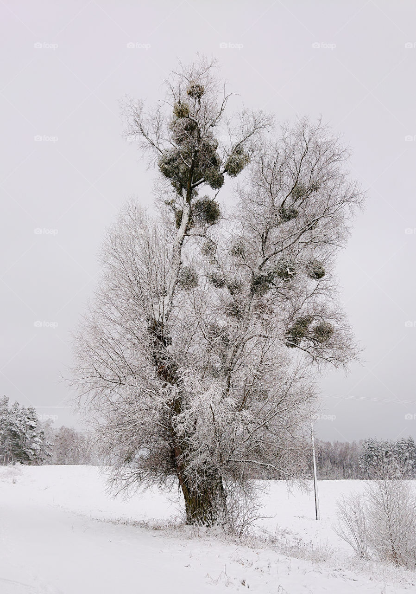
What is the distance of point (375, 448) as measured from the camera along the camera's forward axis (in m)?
53.8

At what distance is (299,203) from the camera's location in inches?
460

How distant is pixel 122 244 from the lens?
10.8 metres

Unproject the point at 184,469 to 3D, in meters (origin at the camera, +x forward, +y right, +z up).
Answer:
(9.27, -0.61, -4.38)

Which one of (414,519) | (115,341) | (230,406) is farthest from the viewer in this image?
(414,519)

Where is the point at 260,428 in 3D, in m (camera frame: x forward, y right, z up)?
(8.72, 1.26, -3.13)

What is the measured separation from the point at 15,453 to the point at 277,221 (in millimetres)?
45432

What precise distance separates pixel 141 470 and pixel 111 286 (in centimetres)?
511

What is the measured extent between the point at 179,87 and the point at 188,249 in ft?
16.0

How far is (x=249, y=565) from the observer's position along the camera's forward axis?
19.1 ft

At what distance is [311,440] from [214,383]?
3286mm

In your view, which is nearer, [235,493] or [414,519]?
[235,493]

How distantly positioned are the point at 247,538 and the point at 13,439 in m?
43.5

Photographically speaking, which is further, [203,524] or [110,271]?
[110,271]

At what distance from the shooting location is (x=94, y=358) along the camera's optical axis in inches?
377

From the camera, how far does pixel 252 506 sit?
8805 millimetres

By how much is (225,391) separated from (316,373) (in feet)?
8.24

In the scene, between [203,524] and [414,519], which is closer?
[203,524]

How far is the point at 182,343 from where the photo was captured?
10.1 metres

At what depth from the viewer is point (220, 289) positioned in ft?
34.5

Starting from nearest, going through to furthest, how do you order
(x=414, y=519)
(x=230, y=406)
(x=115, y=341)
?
(x=230, y=406) < (x=115, y=341) < (x=414, y=519)

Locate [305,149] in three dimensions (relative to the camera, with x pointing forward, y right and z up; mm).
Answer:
(11680, 3128, 4732)

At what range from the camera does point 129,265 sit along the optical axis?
10.6m
